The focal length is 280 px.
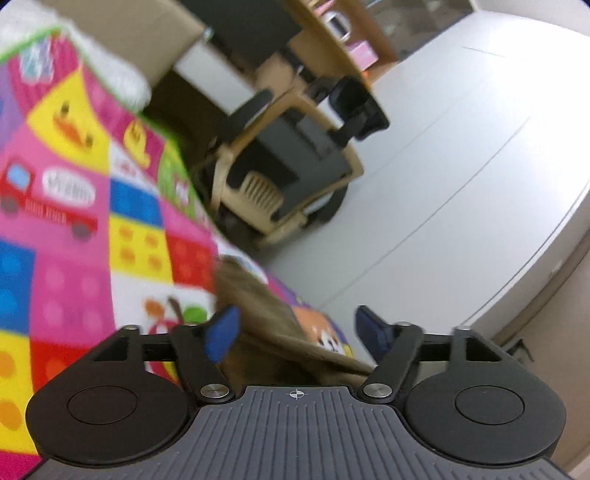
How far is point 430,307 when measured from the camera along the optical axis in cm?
72.8

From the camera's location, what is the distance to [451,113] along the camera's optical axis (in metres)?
0.992

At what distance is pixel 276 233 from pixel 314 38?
4.249ft

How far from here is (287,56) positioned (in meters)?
1.423

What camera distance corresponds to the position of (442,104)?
3.446ft

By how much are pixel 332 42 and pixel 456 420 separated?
5.924 feet

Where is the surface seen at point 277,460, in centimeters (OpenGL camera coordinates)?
(-0.4, -4.1, -3.9)

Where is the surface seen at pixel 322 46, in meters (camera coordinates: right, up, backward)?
(0.168, 1.257, -1.444)

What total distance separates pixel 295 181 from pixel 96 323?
95.0 centimetres

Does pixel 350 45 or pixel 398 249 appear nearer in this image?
pixel 398 249

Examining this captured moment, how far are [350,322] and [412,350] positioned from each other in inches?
33.75

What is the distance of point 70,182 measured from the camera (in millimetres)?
268

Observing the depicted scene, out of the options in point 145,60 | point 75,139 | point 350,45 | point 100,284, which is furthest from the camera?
point 350,45

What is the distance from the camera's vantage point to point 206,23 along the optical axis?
1054 millimetres

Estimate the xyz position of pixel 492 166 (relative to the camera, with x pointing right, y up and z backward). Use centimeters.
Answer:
(69.4, 26.5, -76.5)

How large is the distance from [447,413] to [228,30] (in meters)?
1.651

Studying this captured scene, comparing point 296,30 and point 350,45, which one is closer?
point 296,30

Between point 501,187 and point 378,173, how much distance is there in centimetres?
53.8

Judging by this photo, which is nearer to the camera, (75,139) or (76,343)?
(76,343)

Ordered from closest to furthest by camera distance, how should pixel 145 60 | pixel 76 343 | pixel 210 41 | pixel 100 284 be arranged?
1. pixel 76 343
2. pixel 100 284
3. pixel 145 60
4. pixel 210 41

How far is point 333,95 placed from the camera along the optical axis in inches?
34.28

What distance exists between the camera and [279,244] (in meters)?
1.332

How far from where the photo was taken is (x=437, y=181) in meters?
0.906
